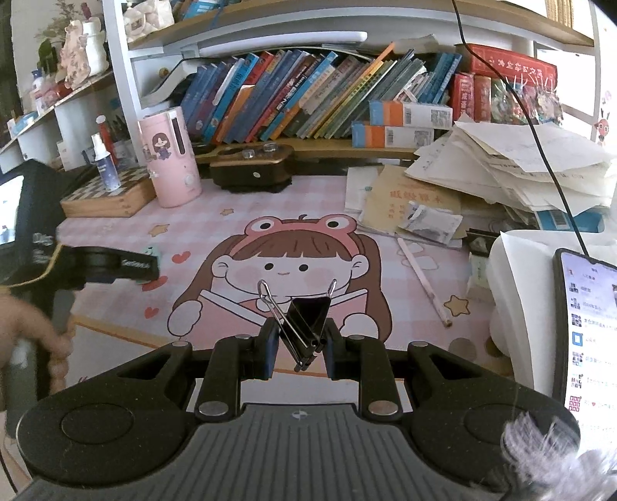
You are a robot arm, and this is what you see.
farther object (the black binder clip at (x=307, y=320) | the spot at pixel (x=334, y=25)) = The spot at pixel (x=334, y=25).
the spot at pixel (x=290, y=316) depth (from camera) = 12 centimeters.
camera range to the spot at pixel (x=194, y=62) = 48 centimeters.
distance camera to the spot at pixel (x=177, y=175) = 43 centimeters.
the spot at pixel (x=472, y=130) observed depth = 32 centimeters.
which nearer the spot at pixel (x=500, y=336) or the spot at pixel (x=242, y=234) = The spot at pixel (x=500, y=336).
